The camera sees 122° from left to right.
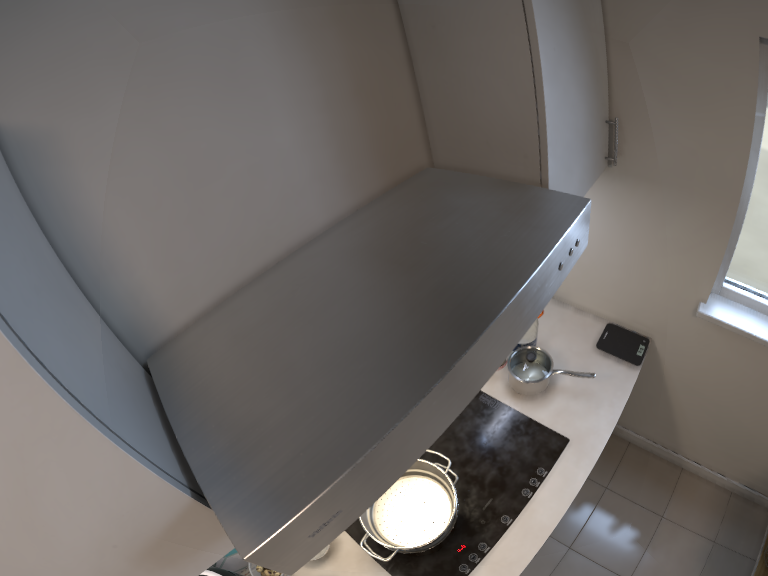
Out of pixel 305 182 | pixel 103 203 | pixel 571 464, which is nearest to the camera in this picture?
pixel 103 203

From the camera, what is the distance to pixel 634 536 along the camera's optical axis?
1.261 metres

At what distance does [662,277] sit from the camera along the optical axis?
1109mm

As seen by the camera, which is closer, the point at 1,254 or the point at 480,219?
the point at 1,254

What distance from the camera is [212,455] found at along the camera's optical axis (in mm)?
382

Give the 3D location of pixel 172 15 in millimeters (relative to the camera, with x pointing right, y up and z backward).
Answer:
(-341, 439, -395)

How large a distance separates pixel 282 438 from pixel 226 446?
7.9 centimetres

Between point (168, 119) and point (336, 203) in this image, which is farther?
point (336, 203)

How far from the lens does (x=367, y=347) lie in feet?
1.546

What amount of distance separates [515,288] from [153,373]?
60.4 centimetres

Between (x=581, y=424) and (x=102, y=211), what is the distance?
1473mm

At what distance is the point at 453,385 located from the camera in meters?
0.433

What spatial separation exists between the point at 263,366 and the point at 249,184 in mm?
336

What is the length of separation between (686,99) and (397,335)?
43.67 inches

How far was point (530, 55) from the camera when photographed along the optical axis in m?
0.554

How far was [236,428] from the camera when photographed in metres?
0.409

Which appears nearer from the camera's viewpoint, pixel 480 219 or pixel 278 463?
pixel 278 463

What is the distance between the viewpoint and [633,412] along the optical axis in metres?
1.574

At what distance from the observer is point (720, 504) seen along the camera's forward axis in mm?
1140

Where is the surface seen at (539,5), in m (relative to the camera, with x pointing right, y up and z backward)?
(0.294, 0.535, -0.494)

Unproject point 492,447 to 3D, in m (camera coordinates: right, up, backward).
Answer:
(0.381, -0.560, -1.147)

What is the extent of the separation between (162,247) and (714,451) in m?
2.420

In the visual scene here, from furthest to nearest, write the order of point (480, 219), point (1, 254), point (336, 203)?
point (336, 203), point (480, 219), point (1, 254)
